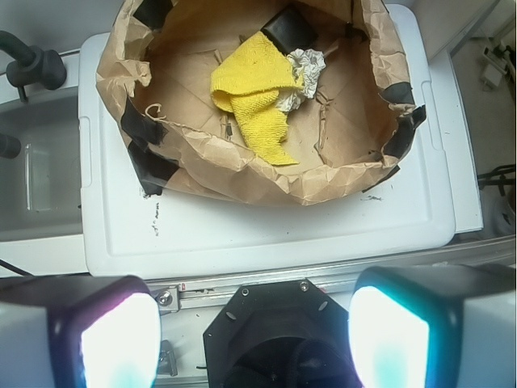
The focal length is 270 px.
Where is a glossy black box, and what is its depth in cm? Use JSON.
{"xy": [290, 27], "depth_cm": 28.1}
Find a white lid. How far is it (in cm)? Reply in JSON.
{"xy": [241, 234], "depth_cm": 30.7}
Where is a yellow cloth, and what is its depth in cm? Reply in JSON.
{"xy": [257, 96], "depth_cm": 27.2}
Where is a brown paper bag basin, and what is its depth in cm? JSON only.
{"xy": [235, 166], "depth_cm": 18.8}
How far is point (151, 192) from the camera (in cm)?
31.2
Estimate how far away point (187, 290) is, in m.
0.31
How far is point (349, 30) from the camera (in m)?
0.27
